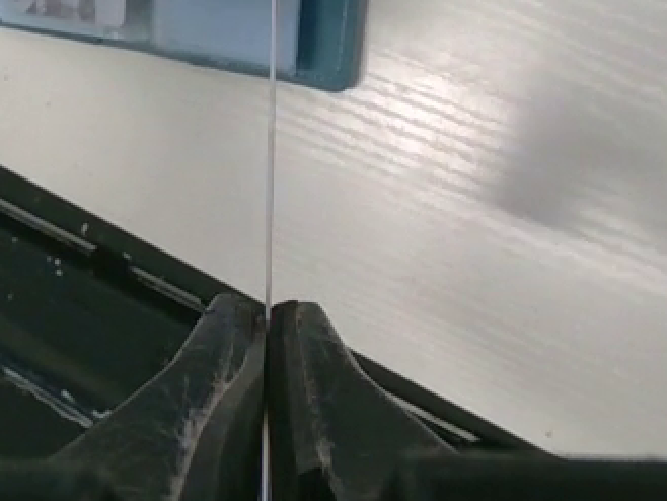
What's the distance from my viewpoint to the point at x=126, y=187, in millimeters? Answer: approx. 320 mm
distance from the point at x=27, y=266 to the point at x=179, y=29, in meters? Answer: approx. 0.139 m
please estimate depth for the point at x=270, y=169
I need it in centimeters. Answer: approx. 28.8 cm
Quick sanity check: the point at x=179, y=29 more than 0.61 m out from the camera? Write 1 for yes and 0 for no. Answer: 0
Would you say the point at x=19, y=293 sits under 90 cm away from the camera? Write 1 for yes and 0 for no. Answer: 1
